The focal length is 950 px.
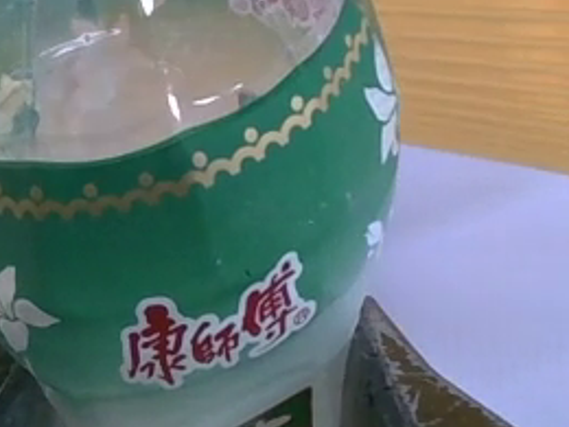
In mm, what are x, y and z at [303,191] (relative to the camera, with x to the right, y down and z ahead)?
(2, -2, 95)

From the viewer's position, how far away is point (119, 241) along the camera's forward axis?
0.088m

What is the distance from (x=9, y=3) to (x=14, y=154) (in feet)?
0.044

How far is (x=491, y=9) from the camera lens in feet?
0.592

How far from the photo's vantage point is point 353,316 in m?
0.118

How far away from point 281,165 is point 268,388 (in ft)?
0.108

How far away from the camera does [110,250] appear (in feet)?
0.291

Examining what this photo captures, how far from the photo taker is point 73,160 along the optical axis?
84 millimetres

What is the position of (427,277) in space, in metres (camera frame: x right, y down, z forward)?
(0.088, 0.039, 0.591)

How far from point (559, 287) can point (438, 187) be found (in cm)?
9.0

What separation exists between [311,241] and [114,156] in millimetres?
24

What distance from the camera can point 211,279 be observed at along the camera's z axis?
0.093 metres

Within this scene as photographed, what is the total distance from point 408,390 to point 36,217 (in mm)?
44

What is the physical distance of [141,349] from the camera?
9.8cm

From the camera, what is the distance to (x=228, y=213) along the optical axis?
0.300 ft

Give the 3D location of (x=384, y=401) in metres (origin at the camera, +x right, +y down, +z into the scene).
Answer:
(0.011, 0.020, 0.105)

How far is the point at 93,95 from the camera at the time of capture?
8.4 centimetres
